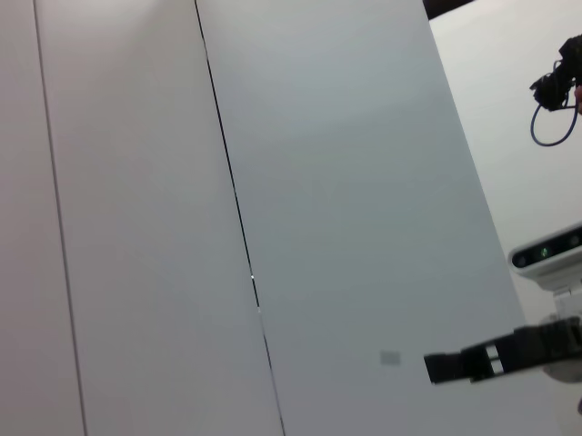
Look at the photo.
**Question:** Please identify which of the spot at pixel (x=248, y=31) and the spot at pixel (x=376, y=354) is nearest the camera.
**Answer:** It's the spot at pixel (x=376, y=354).

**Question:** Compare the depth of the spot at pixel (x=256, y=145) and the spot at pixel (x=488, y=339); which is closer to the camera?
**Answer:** The spot at pixel (x=488, y=339), by the look of it.

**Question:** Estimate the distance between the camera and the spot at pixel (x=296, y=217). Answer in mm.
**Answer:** The camera is 937 millimetres from the spot at pixel (x=296, y=217).

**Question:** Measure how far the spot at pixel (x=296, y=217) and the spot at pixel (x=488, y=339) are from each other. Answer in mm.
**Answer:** Around 351 millimetres.

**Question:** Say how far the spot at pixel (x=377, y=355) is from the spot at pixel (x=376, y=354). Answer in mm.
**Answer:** My estimate is 3 millimetres.

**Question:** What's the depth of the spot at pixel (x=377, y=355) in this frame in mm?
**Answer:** 858 millimetres or so.

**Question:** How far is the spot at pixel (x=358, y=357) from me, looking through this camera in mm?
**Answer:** It's 866 millimetres away.

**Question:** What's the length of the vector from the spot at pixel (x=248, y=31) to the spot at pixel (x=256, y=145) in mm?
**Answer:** roughly 224 millimetres

